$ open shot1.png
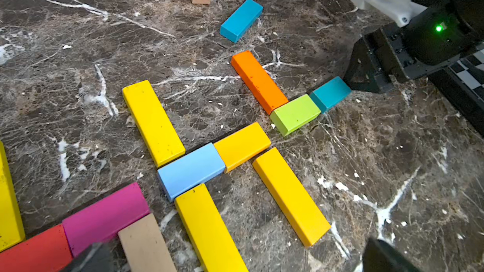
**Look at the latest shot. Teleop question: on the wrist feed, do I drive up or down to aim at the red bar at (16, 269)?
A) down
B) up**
A

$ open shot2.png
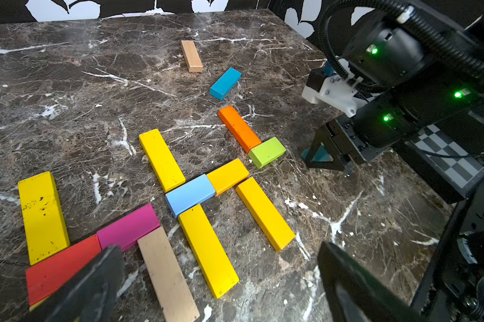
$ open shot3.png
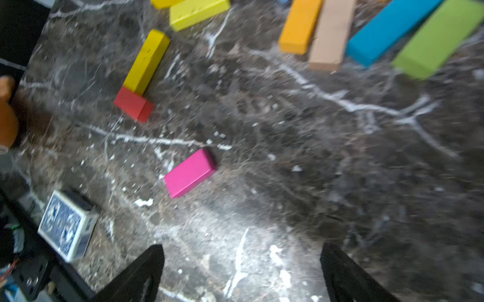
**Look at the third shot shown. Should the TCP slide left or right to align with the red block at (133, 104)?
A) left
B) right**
A

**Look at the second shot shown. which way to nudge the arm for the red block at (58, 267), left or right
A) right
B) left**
B

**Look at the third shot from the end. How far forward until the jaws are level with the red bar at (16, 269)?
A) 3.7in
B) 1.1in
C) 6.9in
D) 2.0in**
D

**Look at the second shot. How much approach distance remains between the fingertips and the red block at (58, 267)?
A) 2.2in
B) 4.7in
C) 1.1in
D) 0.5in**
A

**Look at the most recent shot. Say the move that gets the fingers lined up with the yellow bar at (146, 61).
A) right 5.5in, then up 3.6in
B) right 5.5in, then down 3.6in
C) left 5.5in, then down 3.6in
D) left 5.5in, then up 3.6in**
D

